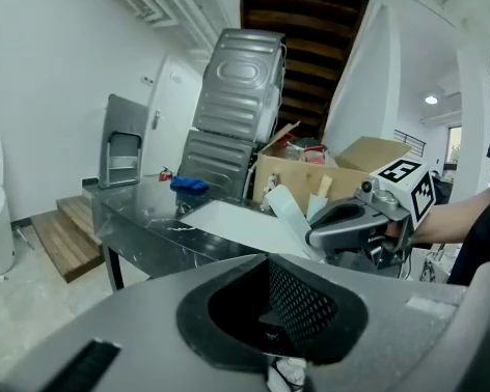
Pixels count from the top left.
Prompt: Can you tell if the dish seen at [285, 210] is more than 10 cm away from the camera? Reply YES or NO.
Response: YES

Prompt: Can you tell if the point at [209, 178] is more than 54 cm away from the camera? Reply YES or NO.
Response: YES

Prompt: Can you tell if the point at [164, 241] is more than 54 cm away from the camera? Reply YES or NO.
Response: NO

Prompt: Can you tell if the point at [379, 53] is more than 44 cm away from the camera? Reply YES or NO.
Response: YES

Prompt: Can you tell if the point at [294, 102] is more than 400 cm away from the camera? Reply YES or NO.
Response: NO

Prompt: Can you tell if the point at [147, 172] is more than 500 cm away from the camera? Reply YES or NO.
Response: NO

